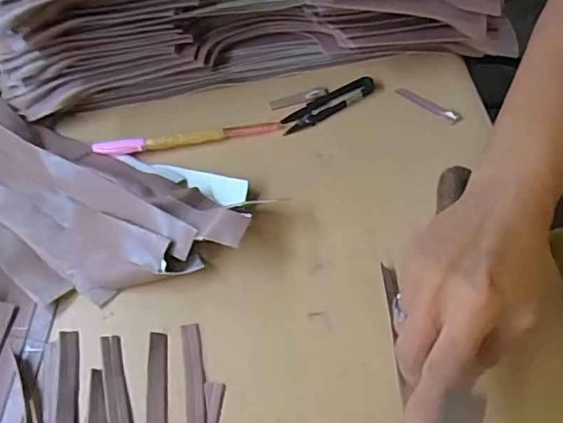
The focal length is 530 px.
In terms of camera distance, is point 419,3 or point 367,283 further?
point 419,3

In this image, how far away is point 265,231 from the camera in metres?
0.409

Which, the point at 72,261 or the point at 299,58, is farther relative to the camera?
the point at 299,58

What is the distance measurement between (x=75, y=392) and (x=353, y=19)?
37.0 cm

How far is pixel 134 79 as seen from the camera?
49.8 centimetres

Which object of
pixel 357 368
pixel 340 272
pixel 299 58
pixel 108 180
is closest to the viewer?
pixel 357 368

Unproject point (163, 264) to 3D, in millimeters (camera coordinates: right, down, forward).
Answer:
(-80, 35, 383)

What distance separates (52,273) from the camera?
0.412 meters

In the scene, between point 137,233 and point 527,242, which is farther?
point 137,233

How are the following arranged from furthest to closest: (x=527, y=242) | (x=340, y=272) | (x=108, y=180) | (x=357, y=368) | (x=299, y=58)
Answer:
(x=299, y=58) > (x=108, y=180) > (x=340, y=272) > (x=357, y=368) > (x=527, y=242)

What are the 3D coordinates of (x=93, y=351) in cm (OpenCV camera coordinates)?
(-12.0, 8.9, 37.3)

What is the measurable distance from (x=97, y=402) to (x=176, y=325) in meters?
0.062

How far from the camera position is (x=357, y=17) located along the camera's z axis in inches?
18.88

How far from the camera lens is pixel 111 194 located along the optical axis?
1.378ft

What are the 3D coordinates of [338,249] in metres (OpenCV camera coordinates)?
(0.043, 0.027, 0.393)

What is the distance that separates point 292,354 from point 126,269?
0.131m

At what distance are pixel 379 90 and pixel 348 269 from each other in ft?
0.621

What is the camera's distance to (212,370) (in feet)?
1.164

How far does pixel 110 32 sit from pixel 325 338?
33.0 cm

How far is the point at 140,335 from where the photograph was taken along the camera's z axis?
1.223 ft

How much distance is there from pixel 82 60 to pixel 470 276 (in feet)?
1.327

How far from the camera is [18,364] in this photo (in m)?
0.375

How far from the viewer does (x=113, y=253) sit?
401 mm
